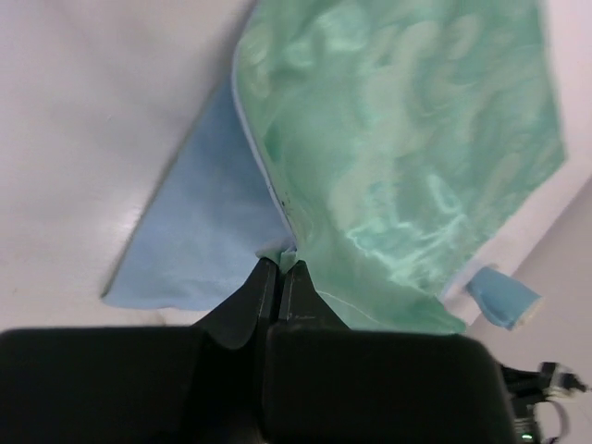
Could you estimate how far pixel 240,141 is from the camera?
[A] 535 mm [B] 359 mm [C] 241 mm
C
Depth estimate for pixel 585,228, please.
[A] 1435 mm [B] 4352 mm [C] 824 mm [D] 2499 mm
C
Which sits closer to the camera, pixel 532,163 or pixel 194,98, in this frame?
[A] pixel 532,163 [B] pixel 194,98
B
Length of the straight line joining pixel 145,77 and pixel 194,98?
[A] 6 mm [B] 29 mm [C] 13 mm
B
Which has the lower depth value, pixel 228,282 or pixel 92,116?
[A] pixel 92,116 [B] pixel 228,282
A
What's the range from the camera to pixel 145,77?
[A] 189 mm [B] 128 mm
A
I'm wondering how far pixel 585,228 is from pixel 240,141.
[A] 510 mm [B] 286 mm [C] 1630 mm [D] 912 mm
D
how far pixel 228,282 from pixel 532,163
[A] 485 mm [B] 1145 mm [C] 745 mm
A
